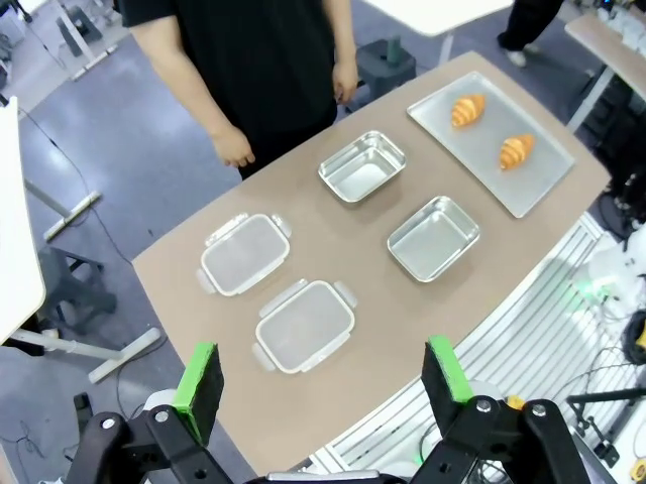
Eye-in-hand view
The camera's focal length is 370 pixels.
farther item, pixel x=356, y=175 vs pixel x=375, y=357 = Pixel x=356, y=175.
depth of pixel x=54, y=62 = 2245 mm.
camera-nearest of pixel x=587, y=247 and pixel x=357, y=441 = Pixel x=357, y=441.
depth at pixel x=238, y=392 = 697 mm.
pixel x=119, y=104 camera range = 2226 mm.
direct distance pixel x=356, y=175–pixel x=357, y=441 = 628 mm.
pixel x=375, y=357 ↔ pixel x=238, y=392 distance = 289 mm.
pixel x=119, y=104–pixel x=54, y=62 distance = 1020 mm.
